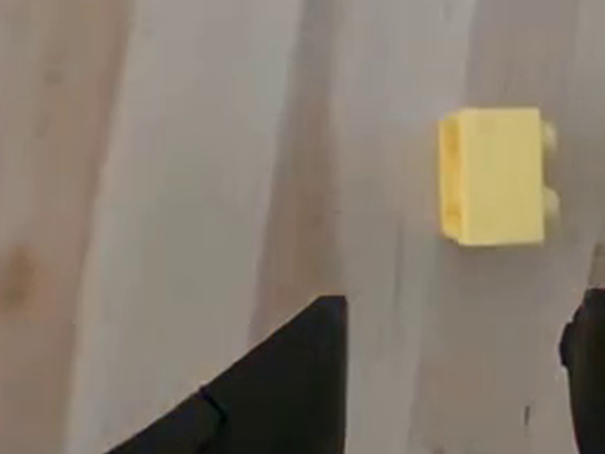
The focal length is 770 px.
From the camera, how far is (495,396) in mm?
210

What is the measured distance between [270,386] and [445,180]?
0.13 m

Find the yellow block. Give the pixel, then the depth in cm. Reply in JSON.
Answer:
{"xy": [495, 178], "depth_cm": 17.3}

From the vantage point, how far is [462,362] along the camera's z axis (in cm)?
20.9

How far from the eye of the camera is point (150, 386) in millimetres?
212

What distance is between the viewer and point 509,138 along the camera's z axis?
172mm

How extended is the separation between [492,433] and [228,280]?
0.08 m

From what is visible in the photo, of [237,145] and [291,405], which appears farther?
[237,145]

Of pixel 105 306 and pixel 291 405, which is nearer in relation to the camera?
pixel 291 405

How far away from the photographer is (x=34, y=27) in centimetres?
20.4

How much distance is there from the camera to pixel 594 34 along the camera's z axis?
0.657 ft

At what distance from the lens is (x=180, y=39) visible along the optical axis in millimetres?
204

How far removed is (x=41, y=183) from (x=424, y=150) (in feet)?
0.33

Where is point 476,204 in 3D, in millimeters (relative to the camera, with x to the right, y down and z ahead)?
(40, -5, 174)

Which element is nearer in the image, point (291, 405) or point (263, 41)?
point (291, 405)

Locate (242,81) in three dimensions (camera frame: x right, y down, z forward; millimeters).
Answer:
(-15, -39, 204)

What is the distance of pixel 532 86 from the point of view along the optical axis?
0.663 feet
